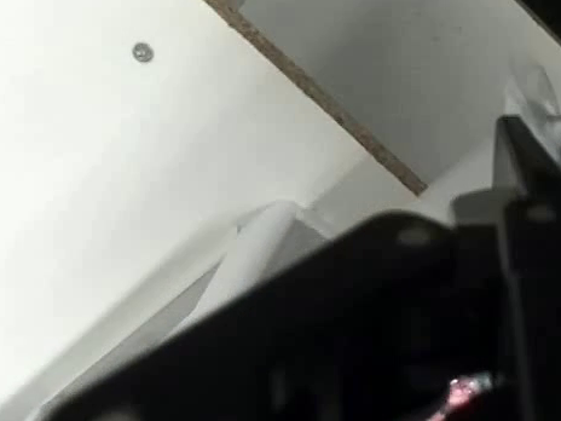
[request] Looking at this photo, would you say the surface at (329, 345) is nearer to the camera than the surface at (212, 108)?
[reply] yes
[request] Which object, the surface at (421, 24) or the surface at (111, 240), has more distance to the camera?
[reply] the surface at (421, 24)
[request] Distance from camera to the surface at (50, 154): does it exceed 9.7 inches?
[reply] yes
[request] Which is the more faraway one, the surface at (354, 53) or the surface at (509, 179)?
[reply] the surface at (354, 53)
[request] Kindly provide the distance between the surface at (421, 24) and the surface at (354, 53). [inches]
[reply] 2 inches
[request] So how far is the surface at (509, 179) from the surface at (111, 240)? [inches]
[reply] 10 inches
